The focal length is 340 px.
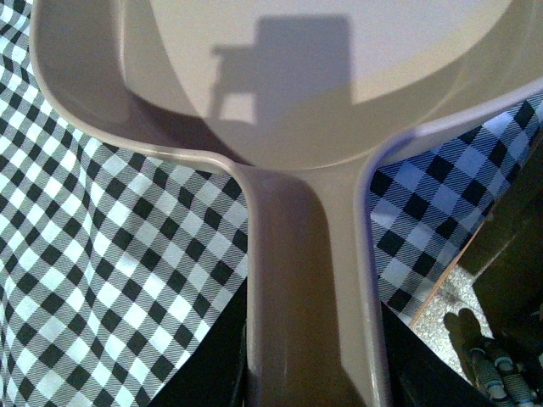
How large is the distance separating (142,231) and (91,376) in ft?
0.289

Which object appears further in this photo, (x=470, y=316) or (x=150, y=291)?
(x=470, y=316)

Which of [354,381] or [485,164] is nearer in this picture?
[354,381]

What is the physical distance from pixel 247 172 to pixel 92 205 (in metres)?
0.146

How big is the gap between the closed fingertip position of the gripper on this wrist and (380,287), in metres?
0.071

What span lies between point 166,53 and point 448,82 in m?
0.145

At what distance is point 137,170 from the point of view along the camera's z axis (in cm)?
19.2

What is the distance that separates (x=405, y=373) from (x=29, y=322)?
214mm

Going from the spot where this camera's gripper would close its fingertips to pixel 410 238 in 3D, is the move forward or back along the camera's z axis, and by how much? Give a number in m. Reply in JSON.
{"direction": "forward", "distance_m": 0.057}

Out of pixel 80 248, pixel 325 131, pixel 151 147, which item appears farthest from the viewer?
pixel 80 248

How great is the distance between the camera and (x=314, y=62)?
16.7cm

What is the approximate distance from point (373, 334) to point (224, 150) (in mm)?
118

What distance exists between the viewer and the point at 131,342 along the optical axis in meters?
0.182

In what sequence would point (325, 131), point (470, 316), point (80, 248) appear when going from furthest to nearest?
point (470, 316) > point (80, 248) > point (325, 131)

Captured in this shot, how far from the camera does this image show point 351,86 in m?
0.161

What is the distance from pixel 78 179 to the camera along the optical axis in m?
0.210

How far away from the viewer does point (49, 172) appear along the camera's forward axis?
21.7 cm

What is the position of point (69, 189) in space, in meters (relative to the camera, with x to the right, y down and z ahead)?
(-0.127, -0.012, 0.211)

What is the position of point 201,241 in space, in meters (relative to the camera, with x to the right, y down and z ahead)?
(-0.036, 0.017, 0.177)

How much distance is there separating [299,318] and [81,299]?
0.557 ft

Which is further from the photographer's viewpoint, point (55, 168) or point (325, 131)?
point (55, 168)

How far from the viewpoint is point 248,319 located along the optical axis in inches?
2.97

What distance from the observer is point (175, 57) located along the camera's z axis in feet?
0.608

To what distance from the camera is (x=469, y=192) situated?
0.158m

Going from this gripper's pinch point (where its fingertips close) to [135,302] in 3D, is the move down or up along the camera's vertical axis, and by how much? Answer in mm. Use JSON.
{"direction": "down", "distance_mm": 30}

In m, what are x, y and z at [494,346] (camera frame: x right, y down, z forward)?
(0.340, 0.211, 0.510)

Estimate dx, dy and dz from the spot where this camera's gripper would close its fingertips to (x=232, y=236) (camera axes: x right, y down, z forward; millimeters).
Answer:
(-29, -7, 71)
